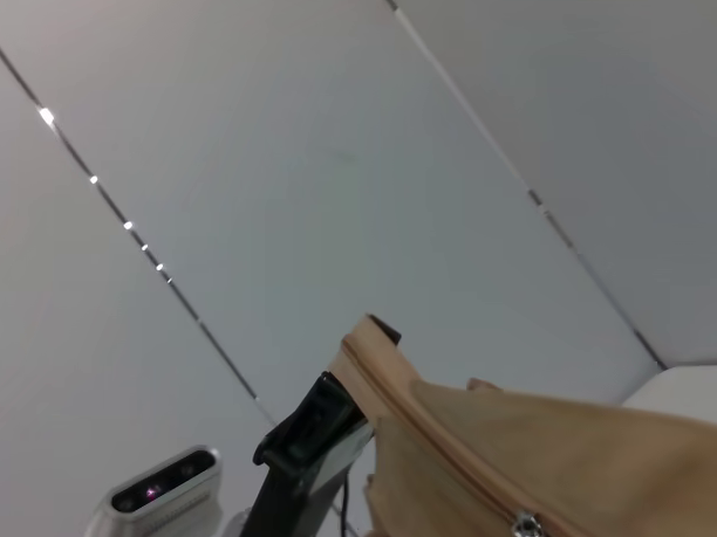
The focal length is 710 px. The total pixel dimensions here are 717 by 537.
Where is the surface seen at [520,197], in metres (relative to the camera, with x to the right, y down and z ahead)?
(0.194, -0.086, 0.850)

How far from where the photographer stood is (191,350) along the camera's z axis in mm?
764

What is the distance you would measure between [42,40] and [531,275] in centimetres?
59.9

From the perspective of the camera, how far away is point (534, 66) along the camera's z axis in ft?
2.434

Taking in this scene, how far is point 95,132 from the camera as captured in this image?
0.764m

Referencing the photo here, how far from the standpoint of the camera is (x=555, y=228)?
2.800 feet

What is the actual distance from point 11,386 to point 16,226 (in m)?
0.164

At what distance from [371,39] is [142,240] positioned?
1.147ft

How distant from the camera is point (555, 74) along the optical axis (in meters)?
0.724

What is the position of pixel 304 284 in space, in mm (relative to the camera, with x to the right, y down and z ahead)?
(-61, 18, 795)

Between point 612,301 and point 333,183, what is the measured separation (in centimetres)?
36.4

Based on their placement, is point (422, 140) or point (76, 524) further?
point (422, 140)

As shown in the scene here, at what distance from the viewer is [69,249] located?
0.750m

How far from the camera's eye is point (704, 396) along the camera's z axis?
29.07 inches

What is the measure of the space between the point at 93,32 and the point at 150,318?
1.028 ft

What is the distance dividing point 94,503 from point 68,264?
247mm

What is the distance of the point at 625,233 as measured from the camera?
2.537 feet

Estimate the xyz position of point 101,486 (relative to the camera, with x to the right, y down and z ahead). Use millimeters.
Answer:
(-263, 223, 735)

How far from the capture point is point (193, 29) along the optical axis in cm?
79.3

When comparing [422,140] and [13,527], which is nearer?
[13,527]
